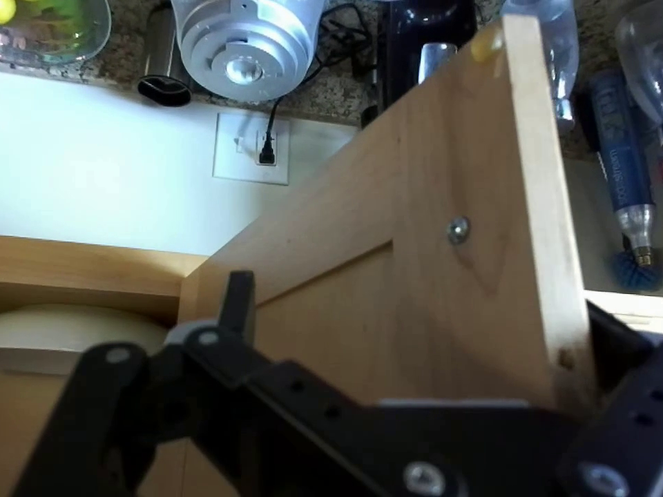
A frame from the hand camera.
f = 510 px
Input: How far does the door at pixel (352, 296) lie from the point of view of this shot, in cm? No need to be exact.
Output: About 19 cm
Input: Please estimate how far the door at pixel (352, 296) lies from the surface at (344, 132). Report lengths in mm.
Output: About 759 mm
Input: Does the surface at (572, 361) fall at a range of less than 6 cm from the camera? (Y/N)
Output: N
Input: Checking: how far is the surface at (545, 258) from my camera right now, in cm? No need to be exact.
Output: About 13 cm
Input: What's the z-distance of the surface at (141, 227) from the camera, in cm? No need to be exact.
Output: About 77 cm
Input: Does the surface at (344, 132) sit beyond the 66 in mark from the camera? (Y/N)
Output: N
